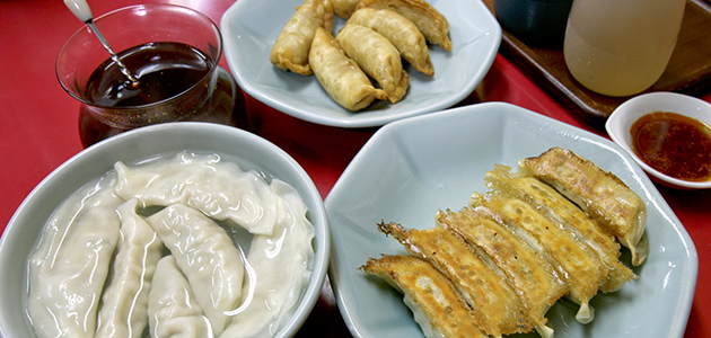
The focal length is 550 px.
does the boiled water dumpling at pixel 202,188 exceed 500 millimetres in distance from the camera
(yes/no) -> No.
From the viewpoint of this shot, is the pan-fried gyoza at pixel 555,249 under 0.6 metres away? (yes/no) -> Yes.
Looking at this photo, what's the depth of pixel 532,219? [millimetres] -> About 287 millimetres.
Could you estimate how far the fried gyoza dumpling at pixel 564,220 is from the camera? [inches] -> About 11.3 inches.
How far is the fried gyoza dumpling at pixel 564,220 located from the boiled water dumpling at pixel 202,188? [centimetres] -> About 18.7 centimetres.
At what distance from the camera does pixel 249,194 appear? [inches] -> About 10.8 inches.
